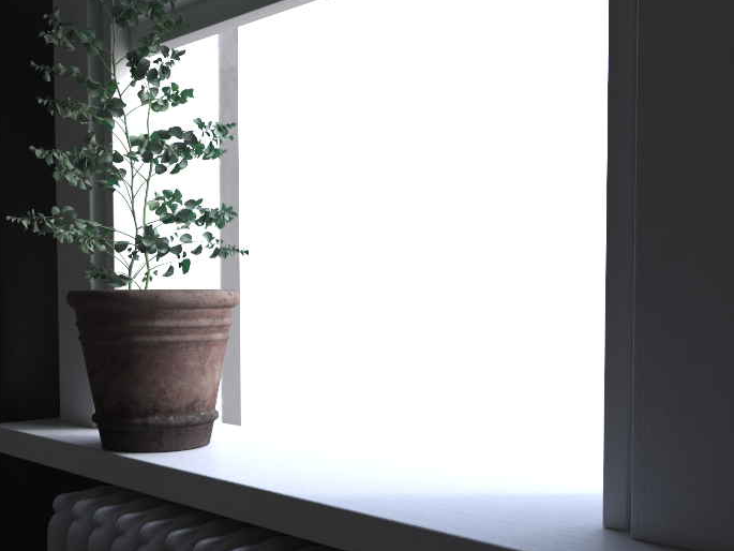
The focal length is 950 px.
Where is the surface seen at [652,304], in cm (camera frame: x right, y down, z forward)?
(38, 4, 127)

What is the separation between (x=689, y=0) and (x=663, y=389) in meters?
0.50

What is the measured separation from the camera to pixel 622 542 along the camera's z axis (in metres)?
1.26

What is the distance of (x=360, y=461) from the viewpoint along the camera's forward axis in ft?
6.15

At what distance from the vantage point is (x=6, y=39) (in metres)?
3.00

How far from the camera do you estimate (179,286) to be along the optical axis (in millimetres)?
2557

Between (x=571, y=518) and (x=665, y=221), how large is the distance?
0.46 metres

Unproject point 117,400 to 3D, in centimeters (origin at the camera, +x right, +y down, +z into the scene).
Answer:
(-52, 26, 196)

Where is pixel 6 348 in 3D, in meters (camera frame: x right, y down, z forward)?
(-1.16, 0.24, 3.02)

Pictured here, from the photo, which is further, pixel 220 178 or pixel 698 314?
pixel 220 178

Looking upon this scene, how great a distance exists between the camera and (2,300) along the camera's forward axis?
304 centimetres

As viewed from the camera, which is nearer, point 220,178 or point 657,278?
point 657,278

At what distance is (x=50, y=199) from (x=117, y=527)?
1.31m

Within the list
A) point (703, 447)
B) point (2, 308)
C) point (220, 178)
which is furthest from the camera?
point (2, 308)

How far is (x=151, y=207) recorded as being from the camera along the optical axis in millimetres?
2197

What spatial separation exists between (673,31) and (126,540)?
4.27ft

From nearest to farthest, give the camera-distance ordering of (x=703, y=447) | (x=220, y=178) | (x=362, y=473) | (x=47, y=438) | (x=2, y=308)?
(x=703, y=447) < (x=362, y=473) < (x=47, y=438) < (x=220, y=178) < (x=2, y=308)

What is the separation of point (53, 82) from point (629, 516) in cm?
214

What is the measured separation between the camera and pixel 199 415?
6.61 feet

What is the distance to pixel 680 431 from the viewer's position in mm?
1235

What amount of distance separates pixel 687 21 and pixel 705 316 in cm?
38

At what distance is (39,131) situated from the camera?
2.85 m
